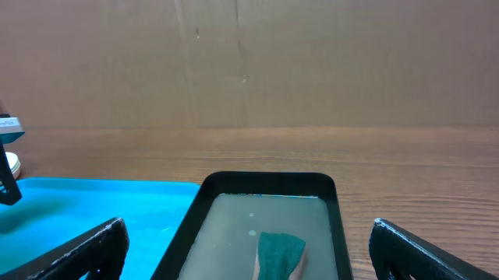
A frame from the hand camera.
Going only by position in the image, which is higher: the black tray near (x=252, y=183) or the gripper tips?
The black tray near (x=252, y=183)
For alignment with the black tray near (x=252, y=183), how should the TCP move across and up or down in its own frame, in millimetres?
Right by 6 millimeters, then down by 153 millimeters
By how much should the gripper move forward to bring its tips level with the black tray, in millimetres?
256 millimeters
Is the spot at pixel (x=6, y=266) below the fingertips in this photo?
Yes
